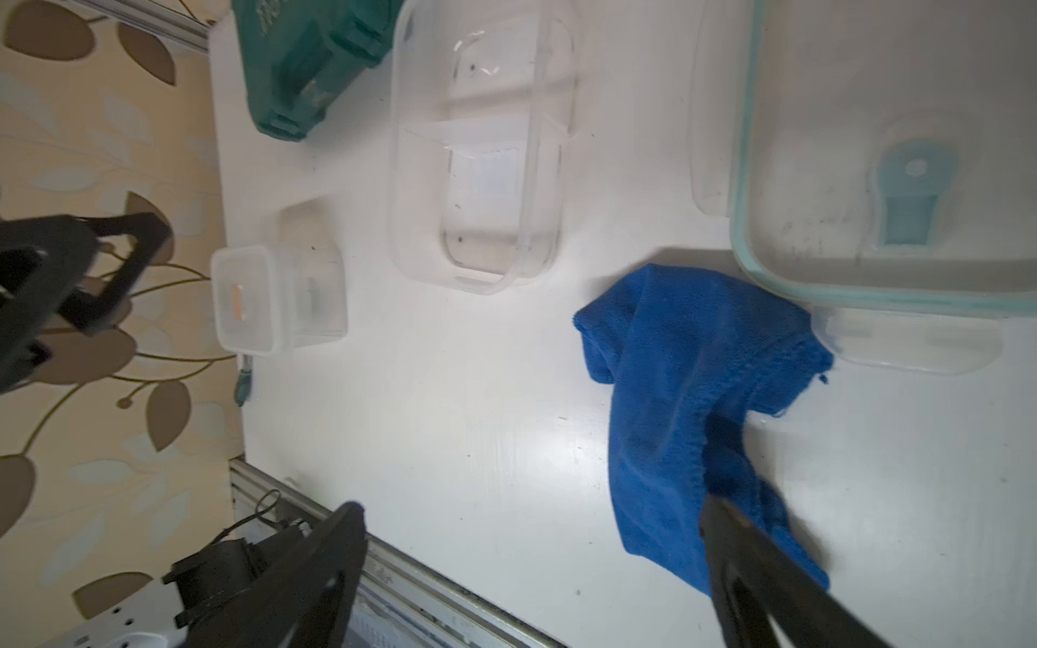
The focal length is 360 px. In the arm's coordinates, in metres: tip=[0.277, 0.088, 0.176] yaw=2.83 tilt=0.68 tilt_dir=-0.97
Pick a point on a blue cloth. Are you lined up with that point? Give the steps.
Blue cloth: pixel (674, 393)
Where the gripper would land if lowered straight down: (650, 403)
Gap right in the image ≈ 0.012 m
Gap up in the image ≈ 0.007 m
Image right, in the arm's axes = (cos(yaw), sin(yaw)) = (cos(2.83), sin(2.83)) = (-0.952, 0.307)
Image up, in the arm's axes = (-sin(yaw), cos(yaw)) = (-0.307, -0.952)
Move = gap right × image right + gap up × image up = 0.012 × (-0.952, 0.307) + 0.007 × (-0.307, -0.952) = (-0.014, -0.003) m
New position = tip + move = (0.277, 0.088) + (-0.014, -0.003) = (0.263, 0.085) m
Length of the move = √((-0.014)² + (-0.003)²) = 0.014 m
Lined up (within 0.02 m)? 0.014 < 0.02, so yes
